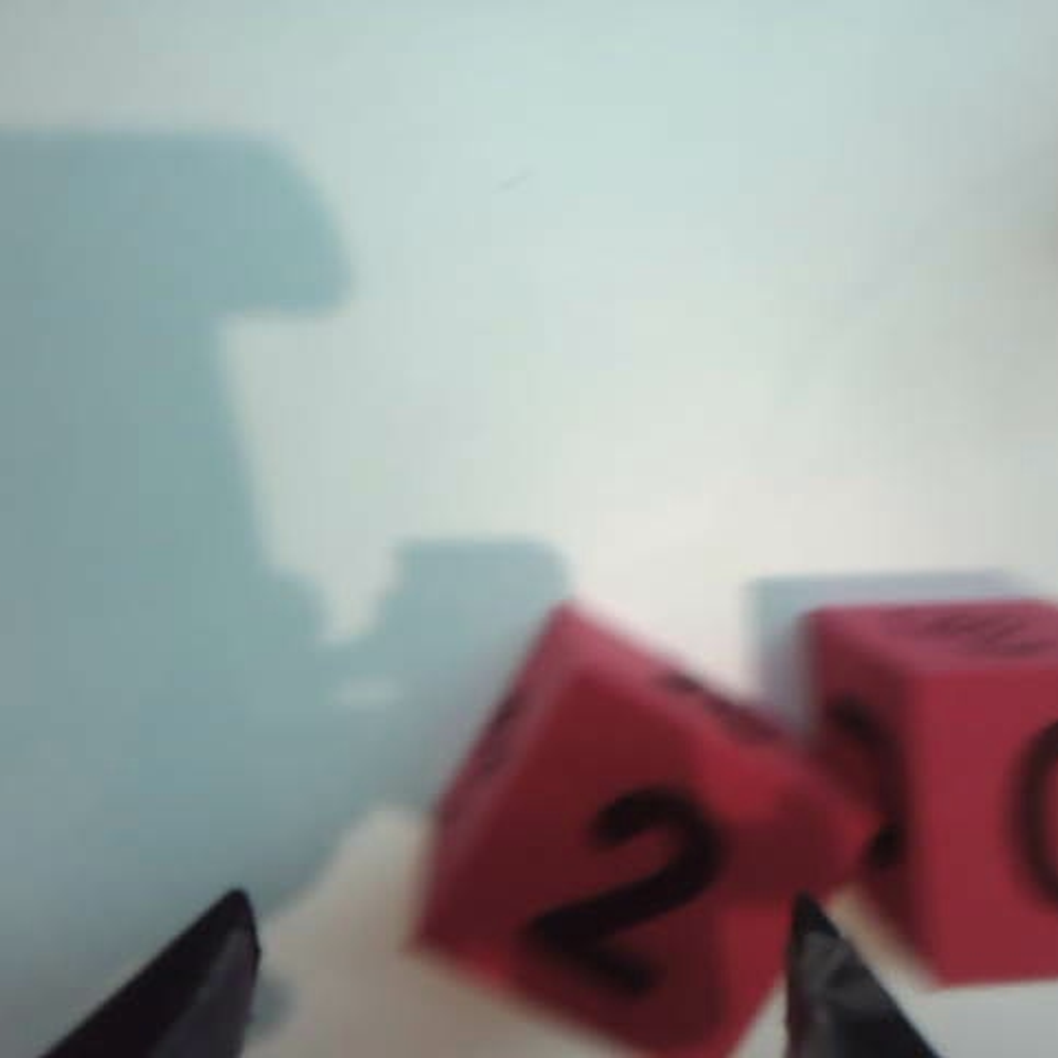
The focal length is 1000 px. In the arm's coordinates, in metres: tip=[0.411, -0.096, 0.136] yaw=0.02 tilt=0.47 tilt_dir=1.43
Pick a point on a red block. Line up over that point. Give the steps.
Red block: at (1034, 743)
Spot straight below the gripper: (524, 785)
Offset right in the picture ≈ 0.075 m
Offset up in the picture ≈ 0.006 m
Picture right, in the arm's axes = (cos(yaw), sin(yaw)) = (cos(0.02), sin(0.02)) = (1.000, 0.020)
Picture up, in the arm's axes = (-sin(yaw), cos(yaw)) = (-0.020, 1.000)
Move = offset right * picture right + offset up * picture up = 0.075 * (1.000, 0.020) + 0.006 * (-0.020, 1.000) = (0.075, 0.007) m
New position = tip + move = (0.411, -0.096) + (0.075, 0.007) = (0.486, -0.089) m
Length of the move = sqrt(0.075^2 + 0.007^2) = 0.075 m
Lined up already (within 0.02 m)? 0.075 >= 0.02, so no
